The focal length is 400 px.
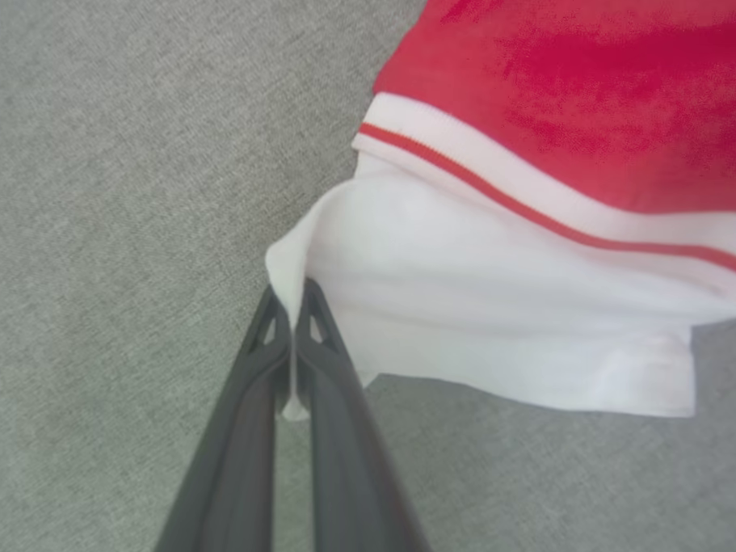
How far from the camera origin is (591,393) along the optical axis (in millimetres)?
124

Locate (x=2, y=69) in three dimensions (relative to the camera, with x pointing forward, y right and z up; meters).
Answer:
(0.132, -0.145, 0.083)

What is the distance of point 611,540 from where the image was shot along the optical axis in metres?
0.13

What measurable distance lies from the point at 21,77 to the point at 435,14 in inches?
6.16

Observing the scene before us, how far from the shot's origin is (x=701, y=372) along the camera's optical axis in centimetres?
12.6

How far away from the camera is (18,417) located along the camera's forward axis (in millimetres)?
122

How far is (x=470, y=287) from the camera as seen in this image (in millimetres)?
115

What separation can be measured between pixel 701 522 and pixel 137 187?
0.679 ft

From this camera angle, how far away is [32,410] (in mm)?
122

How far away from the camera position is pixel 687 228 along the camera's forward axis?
121mm

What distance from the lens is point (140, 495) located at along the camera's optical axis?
0.12m

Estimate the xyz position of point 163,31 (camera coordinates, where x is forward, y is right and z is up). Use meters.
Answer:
(0.130, -0.073, 0.089)

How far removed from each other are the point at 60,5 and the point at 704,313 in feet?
0.80

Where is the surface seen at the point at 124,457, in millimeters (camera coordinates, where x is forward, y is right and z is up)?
(122, -81, -61)

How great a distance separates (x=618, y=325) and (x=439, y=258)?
0.05 metres

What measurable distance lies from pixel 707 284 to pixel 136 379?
0.17 metres

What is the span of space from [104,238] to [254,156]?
60 mm

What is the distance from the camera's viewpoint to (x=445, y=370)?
12.4 centimetres
